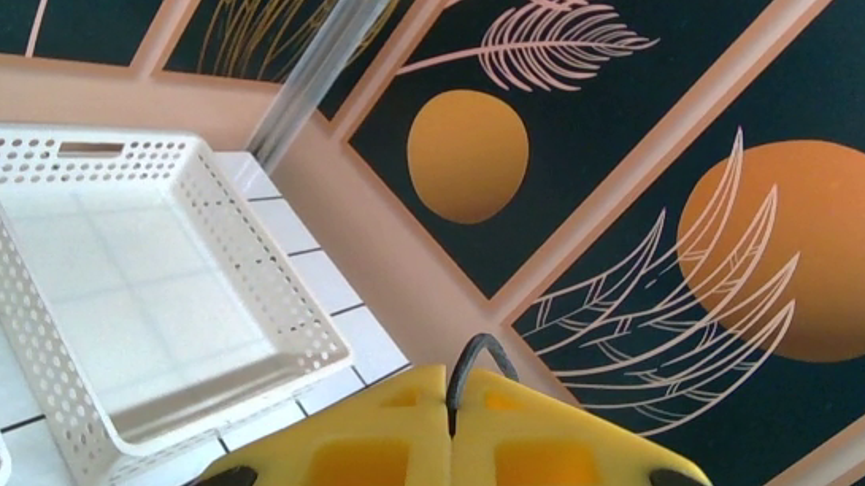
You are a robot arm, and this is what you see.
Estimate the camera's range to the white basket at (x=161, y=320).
Roughly 24.1 in from the viewpoint.
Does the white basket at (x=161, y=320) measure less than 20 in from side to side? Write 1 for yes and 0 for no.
1
